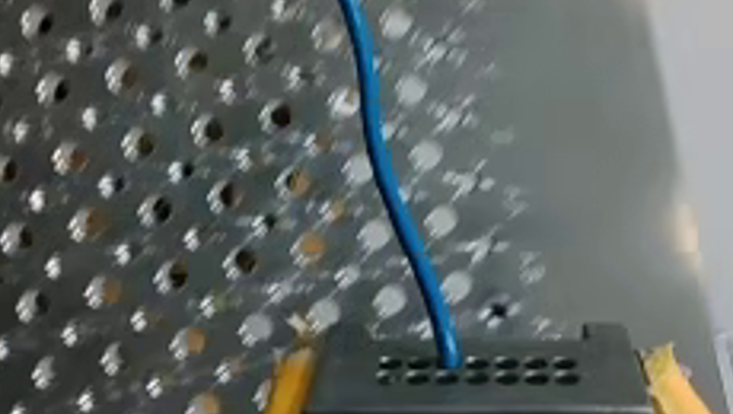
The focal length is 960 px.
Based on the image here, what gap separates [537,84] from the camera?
278 millimetres

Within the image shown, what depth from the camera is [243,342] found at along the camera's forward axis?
0.282 m

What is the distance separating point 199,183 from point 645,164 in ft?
0.425

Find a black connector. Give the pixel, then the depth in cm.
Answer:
[476, 406], 10.7 cm

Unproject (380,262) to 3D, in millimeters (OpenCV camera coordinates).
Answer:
(4, 16, 280)

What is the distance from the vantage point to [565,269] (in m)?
0.276

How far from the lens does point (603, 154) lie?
0.905 ft

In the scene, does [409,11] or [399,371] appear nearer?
[399,371]

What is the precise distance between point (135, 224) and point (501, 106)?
0.365 ft

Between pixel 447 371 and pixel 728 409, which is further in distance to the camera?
pixel 728 409

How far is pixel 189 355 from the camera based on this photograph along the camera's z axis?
0.928ft

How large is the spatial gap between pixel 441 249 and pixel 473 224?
0.039ft

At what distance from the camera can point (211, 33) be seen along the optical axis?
0.933 feet

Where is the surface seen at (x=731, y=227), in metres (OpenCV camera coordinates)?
(0.113, 0.006, 0.290)

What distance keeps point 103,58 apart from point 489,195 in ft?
0.385

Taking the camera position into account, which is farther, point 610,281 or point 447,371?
point 610,281

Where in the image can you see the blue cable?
[377, 132]

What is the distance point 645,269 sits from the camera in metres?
0.274

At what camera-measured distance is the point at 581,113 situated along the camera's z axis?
27.7 cm
